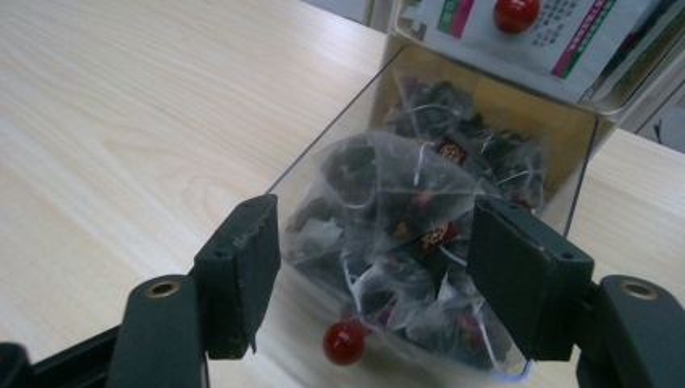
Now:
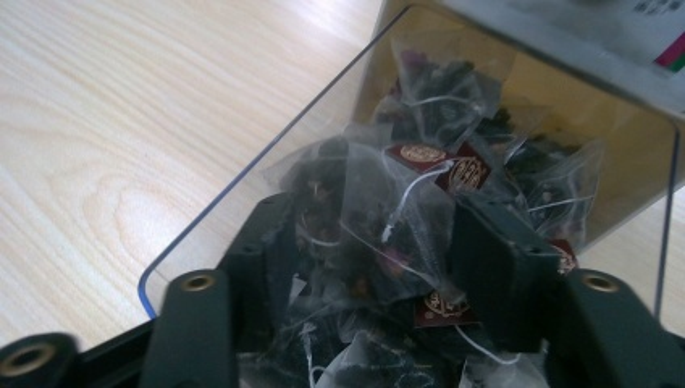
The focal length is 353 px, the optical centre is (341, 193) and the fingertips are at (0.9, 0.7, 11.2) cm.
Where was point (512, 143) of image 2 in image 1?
[484, 136]
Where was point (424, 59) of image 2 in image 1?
[415, 81]
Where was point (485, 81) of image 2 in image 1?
[459, 93]
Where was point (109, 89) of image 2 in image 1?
[188, 118]
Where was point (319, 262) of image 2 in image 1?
[350, 219]
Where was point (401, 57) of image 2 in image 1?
[400, 81]
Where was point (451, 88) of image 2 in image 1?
[435, 99]
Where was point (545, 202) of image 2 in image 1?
[510, 175]
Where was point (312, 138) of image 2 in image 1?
[341, 135]
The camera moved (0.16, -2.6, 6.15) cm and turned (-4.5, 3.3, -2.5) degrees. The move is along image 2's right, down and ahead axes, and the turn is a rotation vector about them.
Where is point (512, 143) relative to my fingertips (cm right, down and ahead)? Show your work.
Same point in image 1: (484, 136)
Lens distortion: small
Without the rotation = (484, 136) rotated by (4.5, -3.3, 2.5) degrees = (466, 115)
Parallax in x = 466 − 512 = -46 px
Pixels from centre = 466 − 341 = 125 px
Depth = (focal length × move right − pixels from centre × move ahead) ÷ parallax = (353 × 0.16 − 125 × 6.15) ÷ (-46) = (56.48 − 768.75) ÷ (-46) = -712.27 ÷ (-46) = 15.5 cm
Right of the camera = (x − centre x) × depth ÷ focal length = (512 − 341) × 15.5 ÷ 353 = 7.5 cm
Down from the camera = (y − centre y) × depth ÷ focal length = (143 − 193) × 15.5 ÷ 353 = -2.2 cm
Offset = (right, down, depth) − fingertips = (7.5, -2.2, 15.5) − (0.9, 0.7, 11.2) = (6.6, -2.9, 4.3) cm
Between the fingers? no
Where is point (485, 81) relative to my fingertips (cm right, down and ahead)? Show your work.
Same point in image 1: (459, 93)
Lens distortion: small
Without the rotation = (459, 93) rotated by (4.5, -3.3, 2.5) degrees = (444, 69)
Parallax in x = 444 − 485 = -41 px
Pixels from centre = 444 − 341 = 103 px
Depth = (focal length × move right − pixels from centre × move ahead) ÷ parallax = (353 × 0.16 − 103 × 6.15) ÷ (-41) = (56.48 − 633.45) ÷ (-41) = -576.97 ÷ (-41) = 14.1 cm
Right of the camera = (x − centre x) × depth ÷ focal length = (485 − 341) × 14.1 ÷ 353 = 5.8 cm
Down from the camera = (y − centre y) × depth ÷ focal length = (81 − 193) × 14.1 ÷ 353 = -4.5 cm
Offset = (right, down, depth) − fingertips = (5.8, -4.5, 14.1) − (0.9, 0.7, 11.2) = (4.9, -5.2, 2.9) cm
Between the fingers? no
